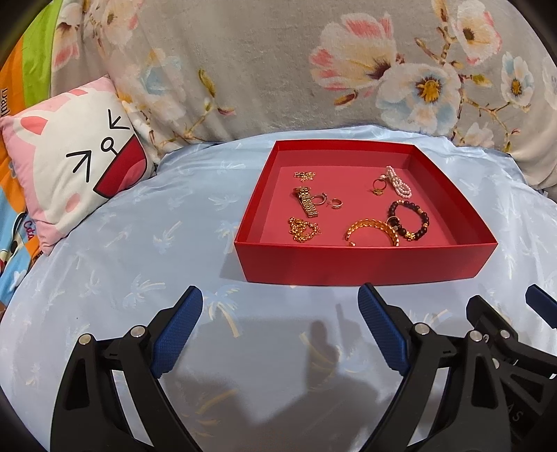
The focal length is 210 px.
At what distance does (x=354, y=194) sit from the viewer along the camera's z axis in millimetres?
277

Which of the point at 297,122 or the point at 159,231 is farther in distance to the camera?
the point at 297,122

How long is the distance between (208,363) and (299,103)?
0.46 m

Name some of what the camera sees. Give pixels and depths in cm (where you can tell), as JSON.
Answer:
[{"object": "gold watch band", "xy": [306, 202]}, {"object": "red tray", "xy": [362, 264], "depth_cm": 14.9}, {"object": "dark bead bracelet", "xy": [409, 217]}, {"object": "grey floral blanket", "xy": [313, 70], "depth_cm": 33.2}, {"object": "gold chain", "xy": [303, 229]}, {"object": "pearl string", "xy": [399, 181]}]

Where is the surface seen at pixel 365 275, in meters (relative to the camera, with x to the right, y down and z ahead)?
(0.069, 0.040, 0.158)

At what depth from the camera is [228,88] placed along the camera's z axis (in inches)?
14.59

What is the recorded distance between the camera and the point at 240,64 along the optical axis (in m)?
0.33

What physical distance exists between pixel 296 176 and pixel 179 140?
344mm

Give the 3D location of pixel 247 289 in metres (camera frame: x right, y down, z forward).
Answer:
(-0.027, 0.055, 0.177)

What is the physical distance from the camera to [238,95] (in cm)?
38.3

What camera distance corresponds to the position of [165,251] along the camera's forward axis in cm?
21.9

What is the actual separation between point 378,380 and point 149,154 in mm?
628

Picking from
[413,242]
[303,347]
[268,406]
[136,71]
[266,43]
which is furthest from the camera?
[136,71]

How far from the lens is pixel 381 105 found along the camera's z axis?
0.37 metres

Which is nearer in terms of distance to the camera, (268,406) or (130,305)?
(268,406)

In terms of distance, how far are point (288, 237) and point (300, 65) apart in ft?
1.11

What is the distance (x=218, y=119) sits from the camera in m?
0.43

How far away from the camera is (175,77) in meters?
0.34
